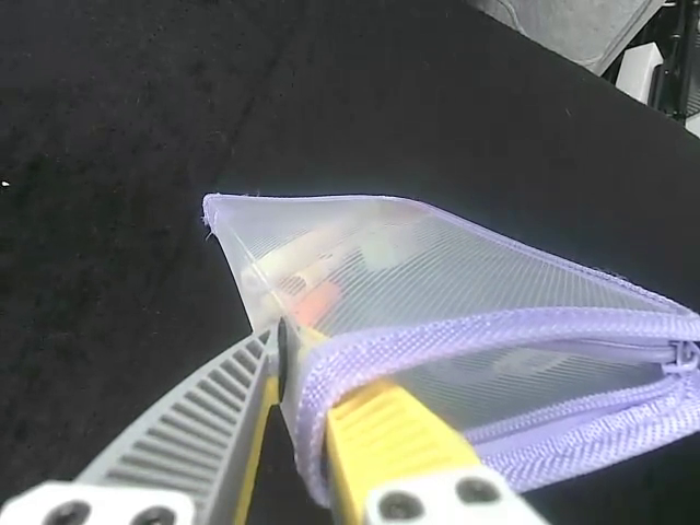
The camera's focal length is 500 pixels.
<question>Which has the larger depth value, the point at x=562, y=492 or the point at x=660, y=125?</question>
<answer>point at x=660, y=125</answer>
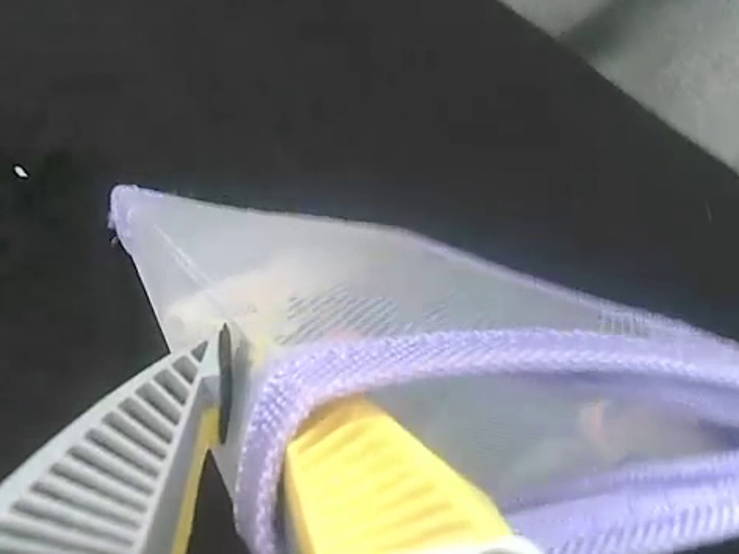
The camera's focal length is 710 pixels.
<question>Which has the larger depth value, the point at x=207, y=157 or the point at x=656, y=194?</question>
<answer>point at x=656, y=194</answer>
